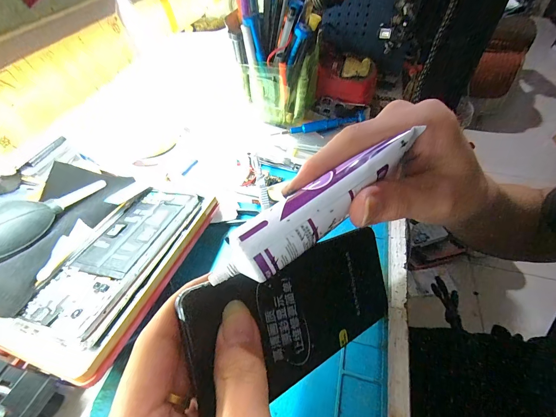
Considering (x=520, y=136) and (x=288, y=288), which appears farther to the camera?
(x=520, y=136)

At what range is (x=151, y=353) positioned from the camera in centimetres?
11.7

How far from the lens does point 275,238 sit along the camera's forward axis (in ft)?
0.416

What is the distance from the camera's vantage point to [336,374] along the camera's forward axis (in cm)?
20.2

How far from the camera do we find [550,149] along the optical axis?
5.866 ft

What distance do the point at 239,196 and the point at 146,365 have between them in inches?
8.56

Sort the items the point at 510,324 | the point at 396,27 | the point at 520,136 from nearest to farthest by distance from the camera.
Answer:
the point at 396,27 → the point at 510,324 → the point at 520,136

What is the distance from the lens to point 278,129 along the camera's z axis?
0.357 meters

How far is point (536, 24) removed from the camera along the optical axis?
5.903 ft

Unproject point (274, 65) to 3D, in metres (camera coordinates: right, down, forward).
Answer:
(-0.003, -0.154, 0.300)

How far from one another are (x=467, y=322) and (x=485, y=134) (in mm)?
1422

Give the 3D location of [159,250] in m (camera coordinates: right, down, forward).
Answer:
(-0.103, 0.037, 0.245)

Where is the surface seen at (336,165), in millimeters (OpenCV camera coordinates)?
(30, -23, 145)

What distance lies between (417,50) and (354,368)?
0.455 meters

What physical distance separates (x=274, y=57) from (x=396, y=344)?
0.294 meters

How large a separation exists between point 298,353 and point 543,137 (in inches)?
96.28

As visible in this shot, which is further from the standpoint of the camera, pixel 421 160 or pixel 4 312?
pixel 4 312

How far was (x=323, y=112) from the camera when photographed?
1.237 ft

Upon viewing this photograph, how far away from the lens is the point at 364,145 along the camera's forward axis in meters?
0.147

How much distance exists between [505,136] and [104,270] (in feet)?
7.909

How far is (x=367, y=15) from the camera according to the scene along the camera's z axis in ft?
1.283

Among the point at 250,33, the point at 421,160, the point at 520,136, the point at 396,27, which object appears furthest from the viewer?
the point at 520,136

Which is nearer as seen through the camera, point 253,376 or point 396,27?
point 253,376
